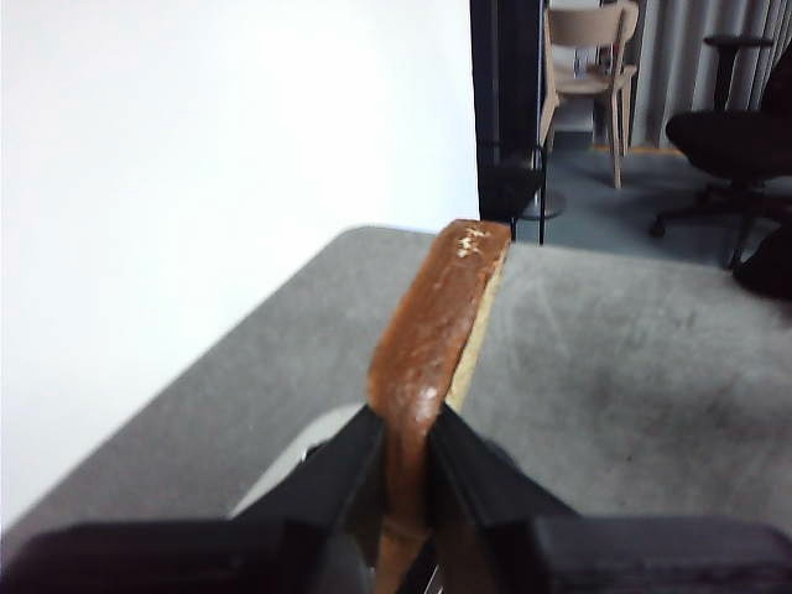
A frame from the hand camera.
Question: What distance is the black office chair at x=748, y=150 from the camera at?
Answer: 198.8 centimetres.

